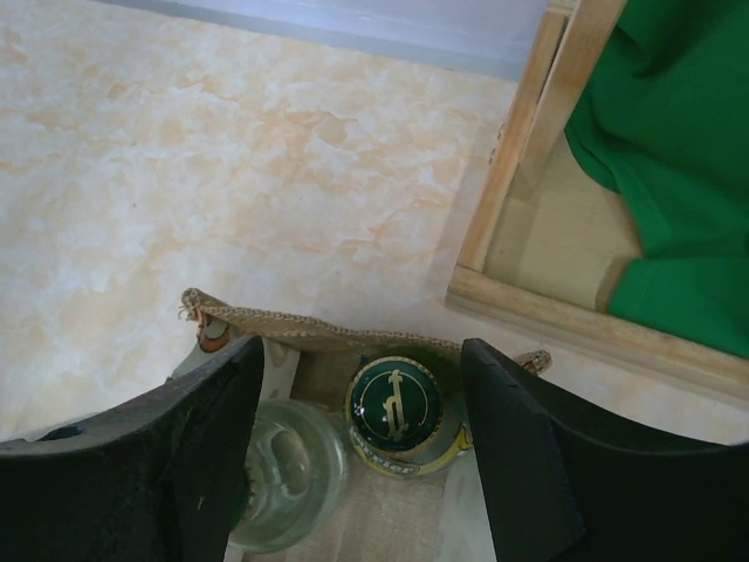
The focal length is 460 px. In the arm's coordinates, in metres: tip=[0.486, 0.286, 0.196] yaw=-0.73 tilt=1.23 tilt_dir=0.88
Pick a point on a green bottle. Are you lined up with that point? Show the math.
Green bottle: at (404, 409)
Going straight down, the gripper lands at: (389, 402)
Error right in the image ≈ 0.013 m
Error up in the image ≈ -0.019 m
Image right, in the arm's axes = (cos(yaw), sin(yaw)) = (cos(-0.73), sin(-0.73)) = (0.745, -0.667)
Image up, in the arm's axes = (-sin(yaw), cos(yaw)) = (0.667, 0.745)
Move = error right × image right + error up × image up = 0.013 × (0.745, -0.667) + (-0.019) × (0.667, 0.745) = (-0.003, -0.023) m
New position = tip + move = (0.486, 0.286) + (-0.003, -0.023) = (0.483, 0.263) m
Distance to move = √((-0.003)² + (-0.023)²) = 0.023 m
Lined up (within 0.02 m)? 0.023 ≥ 0.02, so no
